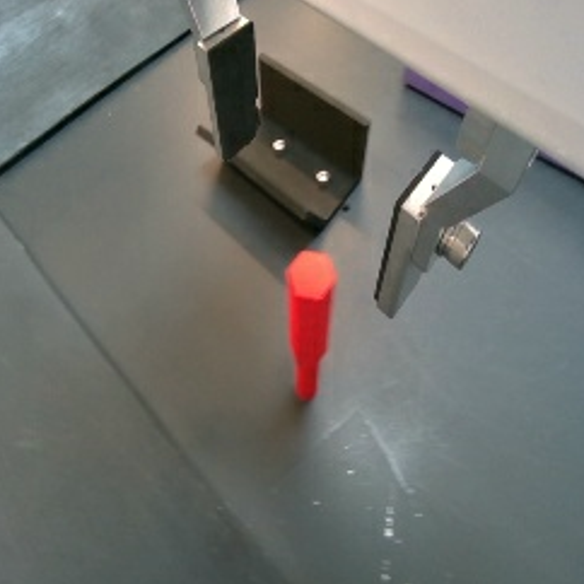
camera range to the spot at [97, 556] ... 168 mm.
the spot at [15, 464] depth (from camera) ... 177 mm.
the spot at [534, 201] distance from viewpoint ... 331 mm.
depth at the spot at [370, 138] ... 367 mm.
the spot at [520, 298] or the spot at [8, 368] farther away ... The spot at [520, 298].
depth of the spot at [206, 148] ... 363 mm.
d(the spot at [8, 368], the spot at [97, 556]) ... 105 mm.
